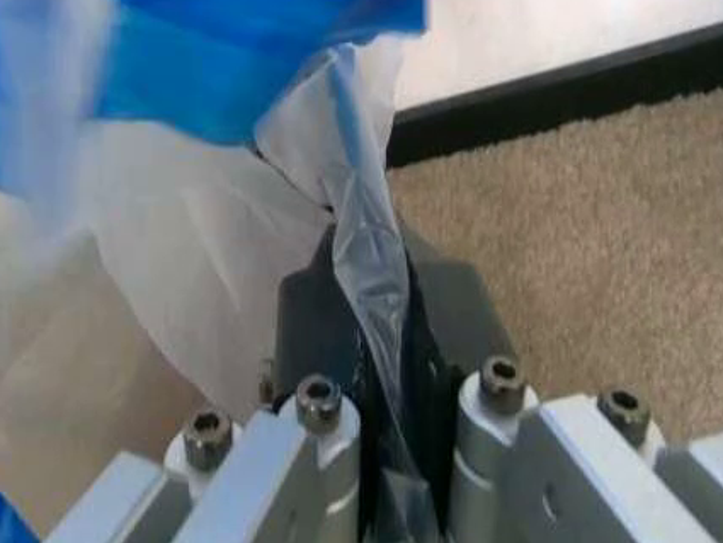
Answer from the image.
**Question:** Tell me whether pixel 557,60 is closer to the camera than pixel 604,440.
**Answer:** no

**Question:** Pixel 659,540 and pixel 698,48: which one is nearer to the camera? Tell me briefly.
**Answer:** Between pixel 659,540 and pixel 698,48, the lens is nearest to pixel 659,540.

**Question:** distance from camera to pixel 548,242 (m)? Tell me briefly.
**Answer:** The z-distance from the camera to pixel 548,242 is 0.474 metres.

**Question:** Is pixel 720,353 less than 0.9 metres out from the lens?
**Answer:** yes

